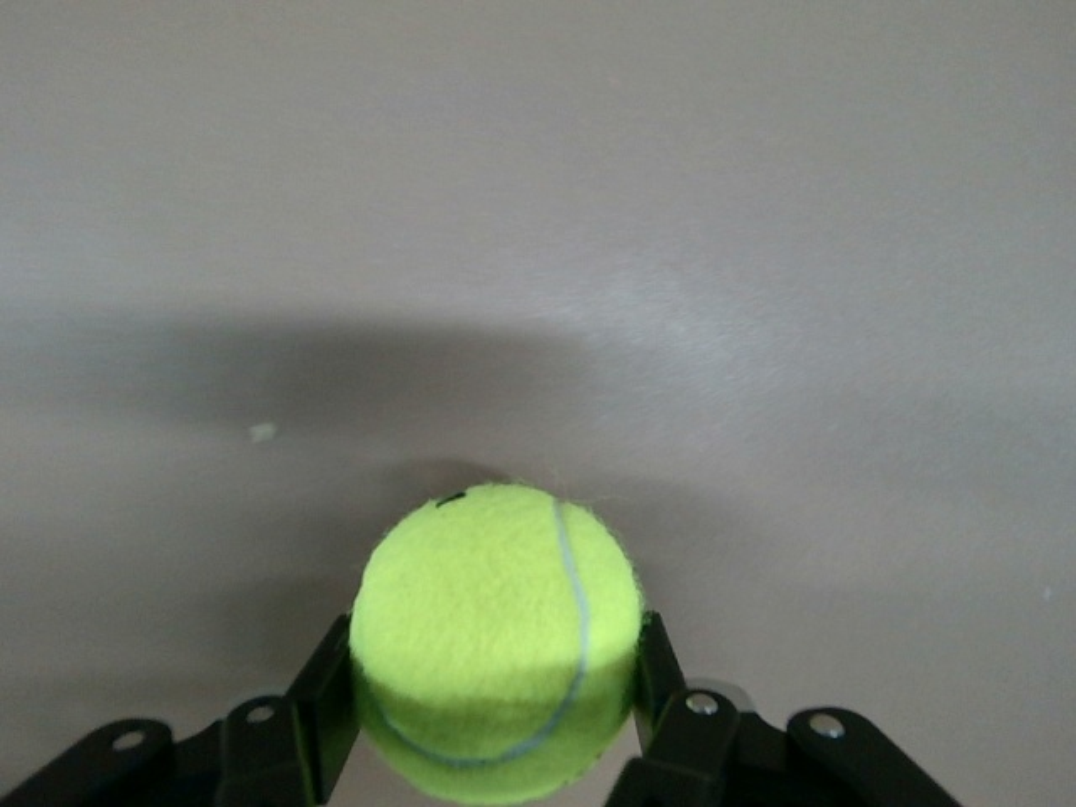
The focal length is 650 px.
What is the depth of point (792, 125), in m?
0.189
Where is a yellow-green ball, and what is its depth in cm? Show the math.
Position in the image: (498, 612)
Edges: (352, 625), (634, 663)
Size in the image = sqrt((634 - 352)^2 + (663 - 625)^2) = 285 px
Real size: about 5.8 cm
Distance = focal length * real size / size in the image = 650 * 5.8 / 285 = 13.2 cm
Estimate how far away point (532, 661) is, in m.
0.122
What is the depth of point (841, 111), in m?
0.189
